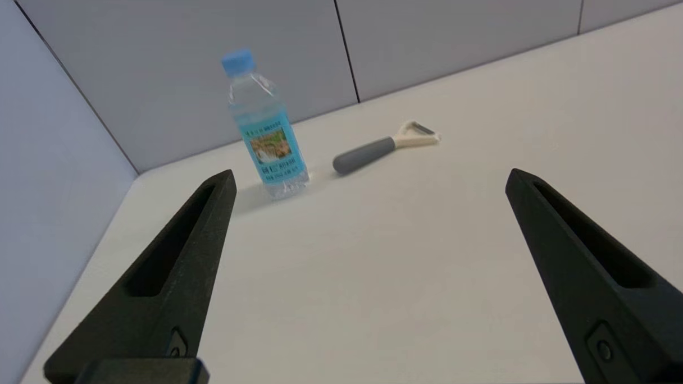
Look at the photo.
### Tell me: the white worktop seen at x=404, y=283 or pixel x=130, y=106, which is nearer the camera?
The white worktop seen at x=404, y=283

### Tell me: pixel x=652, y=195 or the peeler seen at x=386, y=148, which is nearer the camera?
Pixel x=652, y=195

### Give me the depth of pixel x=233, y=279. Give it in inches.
Approximately 14.5 inches

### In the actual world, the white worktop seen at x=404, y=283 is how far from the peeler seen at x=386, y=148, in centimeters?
Approximately 21.0 centimeters

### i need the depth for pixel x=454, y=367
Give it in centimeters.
Approximately 24.2 centimeters

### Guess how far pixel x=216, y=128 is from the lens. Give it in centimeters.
Approximately 61.9 centimeters

